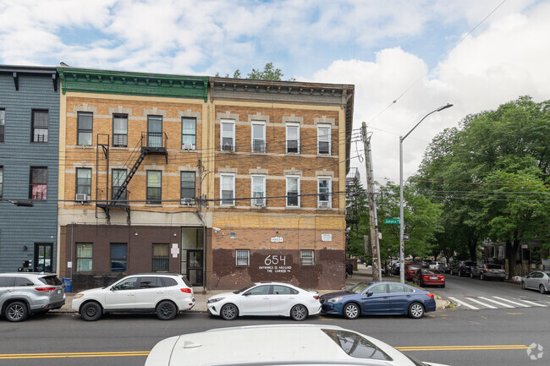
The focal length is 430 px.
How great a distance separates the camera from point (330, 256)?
2472 cm

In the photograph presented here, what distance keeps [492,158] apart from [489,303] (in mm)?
18883

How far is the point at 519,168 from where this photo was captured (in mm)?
34562

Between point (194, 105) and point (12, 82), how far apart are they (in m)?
9.62

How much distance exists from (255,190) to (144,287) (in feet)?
34.4

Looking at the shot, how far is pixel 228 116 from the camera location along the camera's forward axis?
24547mm

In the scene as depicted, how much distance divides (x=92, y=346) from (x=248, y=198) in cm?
1272

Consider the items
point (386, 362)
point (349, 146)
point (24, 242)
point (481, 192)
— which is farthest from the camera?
point (481, 192)

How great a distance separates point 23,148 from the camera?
2300 centimetres

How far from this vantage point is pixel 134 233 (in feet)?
76.5

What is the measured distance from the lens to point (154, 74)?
77.5 feet

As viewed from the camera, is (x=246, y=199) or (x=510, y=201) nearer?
(x=246, y=199)

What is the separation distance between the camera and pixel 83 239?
22875 mm

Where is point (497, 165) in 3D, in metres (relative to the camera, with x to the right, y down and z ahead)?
(18.25, -1.45, 35.41)

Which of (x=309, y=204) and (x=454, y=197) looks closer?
(x=309, y=204)

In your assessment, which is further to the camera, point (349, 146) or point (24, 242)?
point (349, 146)

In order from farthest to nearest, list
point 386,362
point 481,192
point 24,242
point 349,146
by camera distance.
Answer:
point 481,192
point 349,146
point 24,242
point 386,362

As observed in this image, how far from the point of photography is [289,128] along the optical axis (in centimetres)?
2519

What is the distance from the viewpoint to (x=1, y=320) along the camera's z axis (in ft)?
49.2

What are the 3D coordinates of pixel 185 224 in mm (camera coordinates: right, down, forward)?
(-4903, 2277, 23766)

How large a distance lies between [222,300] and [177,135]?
1169 centimetres

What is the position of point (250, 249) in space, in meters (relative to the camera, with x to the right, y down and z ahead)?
(-1.39, 3.73, 24.14)

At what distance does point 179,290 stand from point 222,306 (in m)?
1.65
